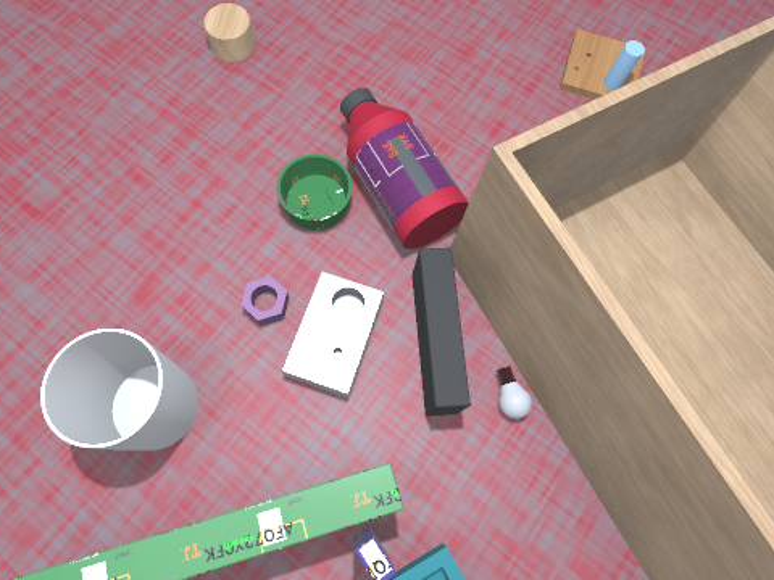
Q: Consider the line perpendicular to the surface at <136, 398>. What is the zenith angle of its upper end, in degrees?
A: 0
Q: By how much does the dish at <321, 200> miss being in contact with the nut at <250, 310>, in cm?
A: 5.2
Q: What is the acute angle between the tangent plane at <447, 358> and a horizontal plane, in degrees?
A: 0
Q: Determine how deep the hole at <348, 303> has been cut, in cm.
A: 1.9
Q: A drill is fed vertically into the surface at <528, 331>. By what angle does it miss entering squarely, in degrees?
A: 90
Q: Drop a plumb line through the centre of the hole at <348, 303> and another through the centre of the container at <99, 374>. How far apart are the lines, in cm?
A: 16.3
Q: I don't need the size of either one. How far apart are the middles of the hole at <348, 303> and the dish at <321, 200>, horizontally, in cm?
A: 10.2
